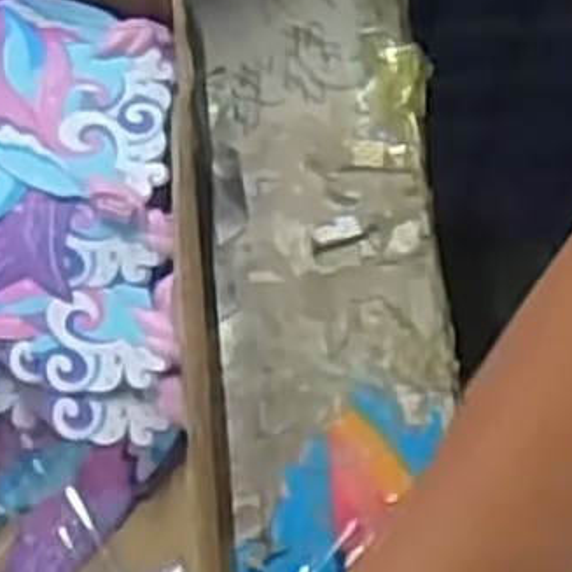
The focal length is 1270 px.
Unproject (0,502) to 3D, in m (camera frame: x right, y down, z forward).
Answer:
(-0.126, 0.095, 0.565)

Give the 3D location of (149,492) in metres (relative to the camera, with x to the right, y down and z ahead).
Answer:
(-0.061, 0.091, 0.574)

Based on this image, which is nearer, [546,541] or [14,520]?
[546,541]

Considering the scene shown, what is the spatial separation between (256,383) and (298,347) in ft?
0.090

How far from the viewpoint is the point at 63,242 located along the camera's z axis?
58.0 cm

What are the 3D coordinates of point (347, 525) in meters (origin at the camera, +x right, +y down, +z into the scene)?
(0.027, 0.105, 0.577)

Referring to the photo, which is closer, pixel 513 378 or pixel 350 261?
pixel 513 378

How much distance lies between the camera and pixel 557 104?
1161mm

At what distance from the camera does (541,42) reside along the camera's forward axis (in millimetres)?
1031

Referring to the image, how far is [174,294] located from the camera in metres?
0.575

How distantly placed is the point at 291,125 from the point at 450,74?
0.412 m

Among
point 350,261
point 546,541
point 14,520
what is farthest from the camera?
point 350,261

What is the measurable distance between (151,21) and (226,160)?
0.080 metres

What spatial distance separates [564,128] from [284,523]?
2.465ft

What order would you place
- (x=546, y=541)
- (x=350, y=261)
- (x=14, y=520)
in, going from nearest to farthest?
(x=546, y=541) → (x=14, y=520) → (x=350, y=261)

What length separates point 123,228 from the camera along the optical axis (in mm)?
588

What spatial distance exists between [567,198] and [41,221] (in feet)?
2.861

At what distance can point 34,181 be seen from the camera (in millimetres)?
587

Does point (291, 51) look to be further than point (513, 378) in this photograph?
Yes

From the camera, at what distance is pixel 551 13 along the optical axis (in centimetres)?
100.6

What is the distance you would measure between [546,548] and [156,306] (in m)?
0.258

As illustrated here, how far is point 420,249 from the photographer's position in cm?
62.7

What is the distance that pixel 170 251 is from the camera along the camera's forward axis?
0.592 m
